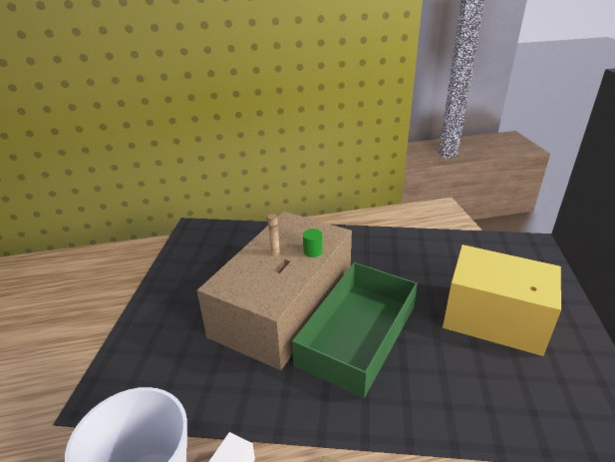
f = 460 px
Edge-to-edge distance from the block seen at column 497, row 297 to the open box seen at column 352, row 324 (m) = 0.041 metres
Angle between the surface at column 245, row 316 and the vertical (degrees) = 0°
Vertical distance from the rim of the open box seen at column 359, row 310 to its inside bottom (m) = 0.039 metres
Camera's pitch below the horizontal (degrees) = 35°
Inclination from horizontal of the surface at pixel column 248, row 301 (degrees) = 0°
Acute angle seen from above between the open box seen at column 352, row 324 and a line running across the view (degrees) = 60°
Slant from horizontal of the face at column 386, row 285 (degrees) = 90°
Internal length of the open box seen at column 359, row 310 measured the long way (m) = 0.151 metres
